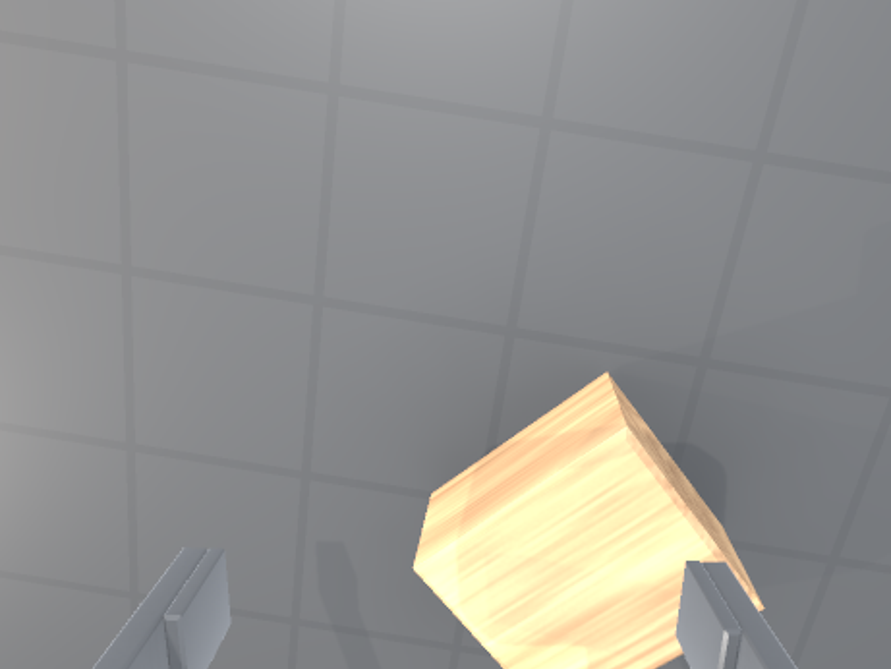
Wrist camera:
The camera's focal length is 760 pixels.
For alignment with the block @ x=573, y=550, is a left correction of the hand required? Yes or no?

No

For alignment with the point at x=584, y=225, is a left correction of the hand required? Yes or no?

No

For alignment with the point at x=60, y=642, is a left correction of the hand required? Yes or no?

Yes

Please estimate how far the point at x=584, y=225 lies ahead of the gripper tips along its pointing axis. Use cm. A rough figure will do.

~5 centimeters

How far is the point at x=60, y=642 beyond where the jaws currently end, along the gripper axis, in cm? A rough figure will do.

~6 centimeters

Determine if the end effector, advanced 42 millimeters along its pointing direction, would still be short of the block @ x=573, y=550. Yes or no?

No

